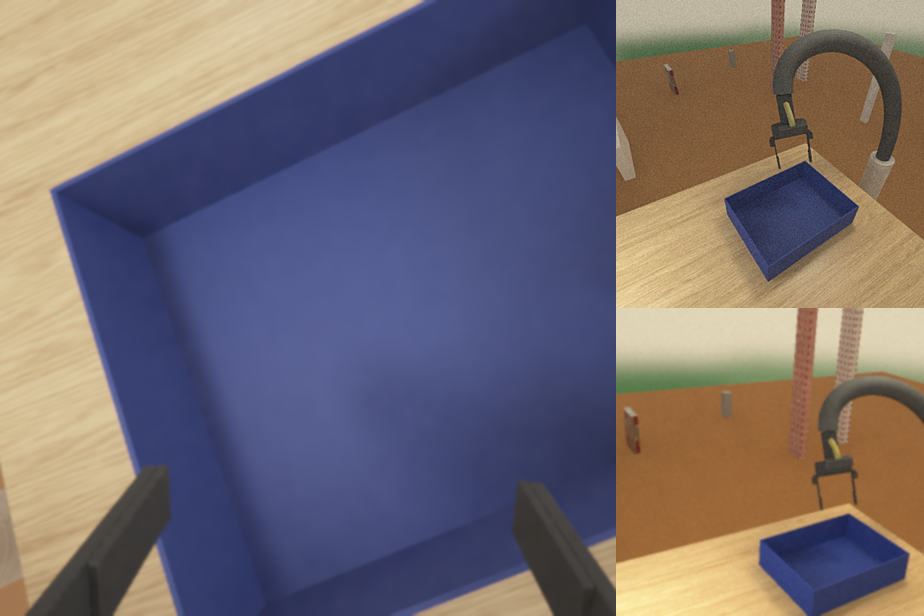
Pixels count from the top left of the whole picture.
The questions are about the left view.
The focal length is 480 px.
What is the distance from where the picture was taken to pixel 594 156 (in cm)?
26.2

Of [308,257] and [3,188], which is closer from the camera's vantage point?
[308,257]

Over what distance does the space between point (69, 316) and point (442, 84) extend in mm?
274

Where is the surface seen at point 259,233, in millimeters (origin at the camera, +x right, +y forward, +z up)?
(-30, 301, 46)

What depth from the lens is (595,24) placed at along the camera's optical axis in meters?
0.267

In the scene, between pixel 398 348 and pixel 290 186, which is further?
pixel 290 186

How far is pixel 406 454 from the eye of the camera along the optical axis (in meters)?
0.259

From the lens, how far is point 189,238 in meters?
0.311

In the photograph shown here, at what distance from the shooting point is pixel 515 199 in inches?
10.54

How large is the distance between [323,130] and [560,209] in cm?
14.2

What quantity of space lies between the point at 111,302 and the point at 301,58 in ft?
0.650

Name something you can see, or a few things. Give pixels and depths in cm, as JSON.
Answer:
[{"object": "bin", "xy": [432, 299], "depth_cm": 26.9}]

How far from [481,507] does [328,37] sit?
0.983 feet

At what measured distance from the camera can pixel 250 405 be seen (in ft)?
0.931

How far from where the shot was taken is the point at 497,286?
0.860 ft

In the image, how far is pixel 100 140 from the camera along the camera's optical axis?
0.343m

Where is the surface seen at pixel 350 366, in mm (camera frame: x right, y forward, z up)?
(25, 274, -34)
